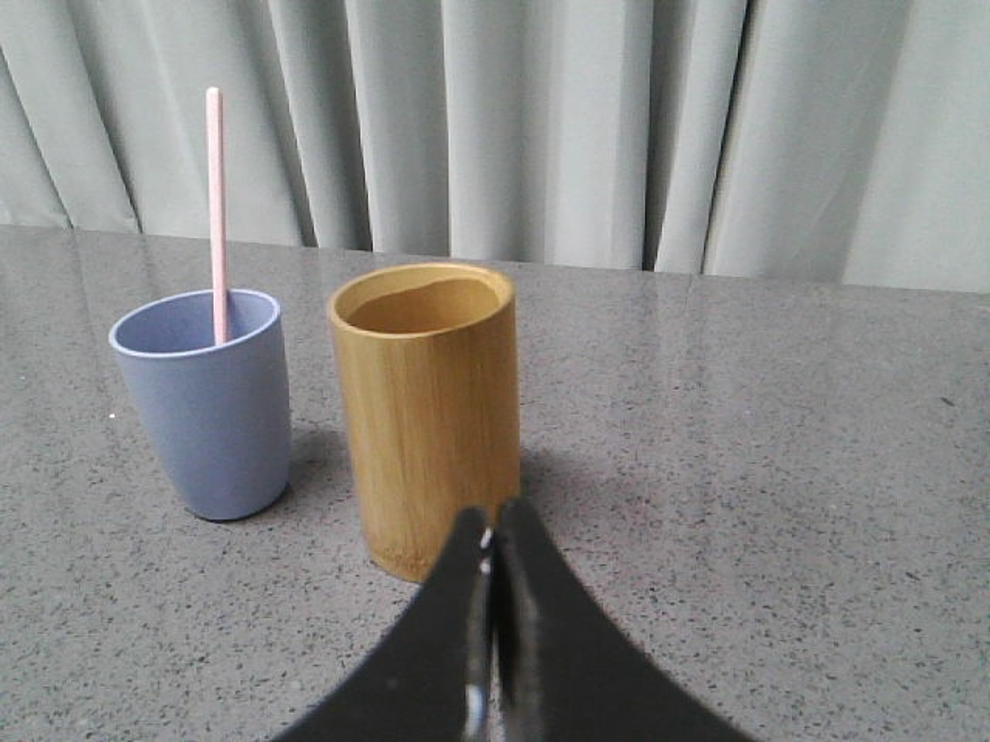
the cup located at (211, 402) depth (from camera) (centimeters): 35
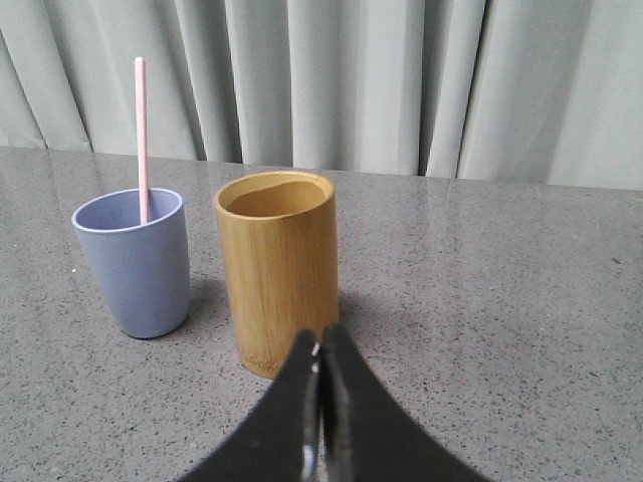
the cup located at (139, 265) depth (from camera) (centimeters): 35
